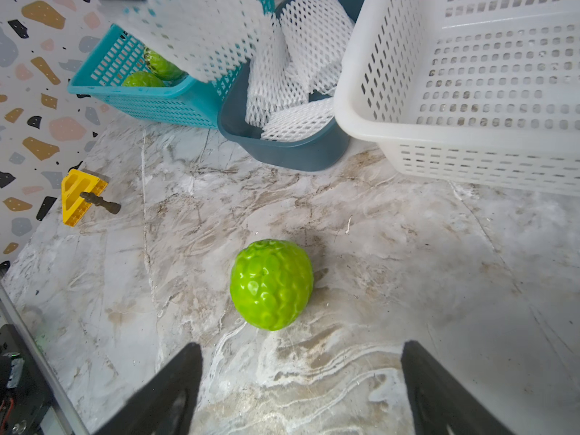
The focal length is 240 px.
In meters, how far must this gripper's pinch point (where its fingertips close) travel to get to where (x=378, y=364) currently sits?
0.134

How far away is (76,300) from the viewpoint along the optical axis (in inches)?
15.26

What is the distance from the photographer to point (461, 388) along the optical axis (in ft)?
0.219

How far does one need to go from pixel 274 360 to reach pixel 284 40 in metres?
0.336

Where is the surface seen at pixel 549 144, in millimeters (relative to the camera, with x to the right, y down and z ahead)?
(127, -33, 111)

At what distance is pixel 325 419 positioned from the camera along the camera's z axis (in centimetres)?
19.7

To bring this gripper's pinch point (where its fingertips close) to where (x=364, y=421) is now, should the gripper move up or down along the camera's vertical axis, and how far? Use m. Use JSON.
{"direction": "down", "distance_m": 0.096}

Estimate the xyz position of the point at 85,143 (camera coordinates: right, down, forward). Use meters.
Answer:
(-0.498, -0.170, 0.622)

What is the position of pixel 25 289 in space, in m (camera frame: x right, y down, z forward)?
(-0.470, 0.120, 0.461)

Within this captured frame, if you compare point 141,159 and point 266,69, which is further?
point 141,159

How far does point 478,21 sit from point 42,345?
70.2 centimetres

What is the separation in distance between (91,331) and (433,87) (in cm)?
51.9

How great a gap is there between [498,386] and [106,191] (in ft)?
1.963

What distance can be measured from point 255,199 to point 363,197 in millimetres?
135

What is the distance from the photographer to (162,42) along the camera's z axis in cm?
17.0

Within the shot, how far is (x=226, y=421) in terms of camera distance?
22.9 cm

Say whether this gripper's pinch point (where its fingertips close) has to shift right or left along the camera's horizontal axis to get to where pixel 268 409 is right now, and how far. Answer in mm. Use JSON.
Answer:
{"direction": "left", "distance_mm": 25}

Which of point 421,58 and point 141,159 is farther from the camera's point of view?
point 141,159

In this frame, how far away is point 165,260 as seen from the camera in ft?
1.116

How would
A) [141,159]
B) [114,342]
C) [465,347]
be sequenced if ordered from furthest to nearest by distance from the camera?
[141,159], [114,342], [465,347]

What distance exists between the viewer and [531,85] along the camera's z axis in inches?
8.53

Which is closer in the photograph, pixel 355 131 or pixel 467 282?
pixel 355 131

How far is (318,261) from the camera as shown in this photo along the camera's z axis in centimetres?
24.8

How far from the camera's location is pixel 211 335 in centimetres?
26.9

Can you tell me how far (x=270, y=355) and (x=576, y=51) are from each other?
0.389 metres

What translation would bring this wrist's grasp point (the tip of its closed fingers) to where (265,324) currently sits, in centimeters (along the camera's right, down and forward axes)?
(-2.5, 3.2, 10.7)

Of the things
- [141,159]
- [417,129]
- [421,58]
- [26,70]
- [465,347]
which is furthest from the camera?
[26,70]
